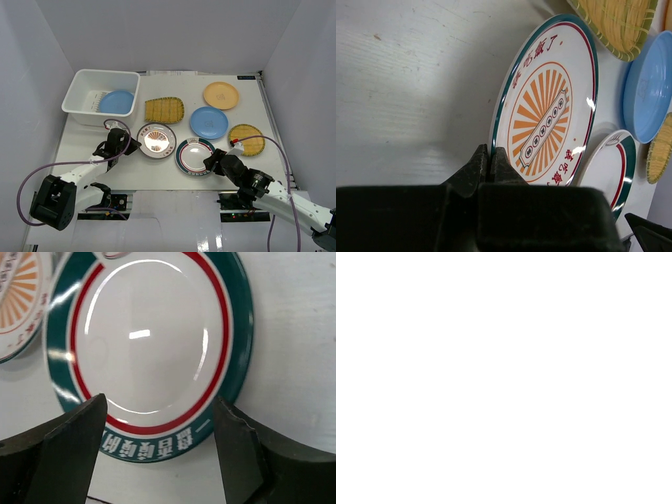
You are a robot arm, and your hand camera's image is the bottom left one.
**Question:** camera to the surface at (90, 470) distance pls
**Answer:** 0.126 meters

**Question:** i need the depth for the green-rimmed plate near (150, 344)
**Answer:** 0.206 meters

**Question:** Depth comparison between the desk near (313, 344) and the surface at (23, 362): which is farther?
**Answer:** The surface at (23, 362)

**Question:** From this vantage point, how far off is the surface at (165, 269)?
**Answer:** 0.195 meters

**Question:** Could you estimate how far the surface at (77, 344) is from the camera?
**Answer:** 0.246 meters

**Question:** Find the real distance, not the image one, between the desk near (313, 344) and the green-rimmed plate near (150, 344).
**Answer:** 0.116 meters

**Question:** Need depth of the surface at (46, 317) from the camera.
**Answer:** 0.241 meters

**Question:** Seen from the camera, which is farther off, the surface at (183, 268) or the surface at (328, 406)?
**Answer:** The surface at (183, 268)

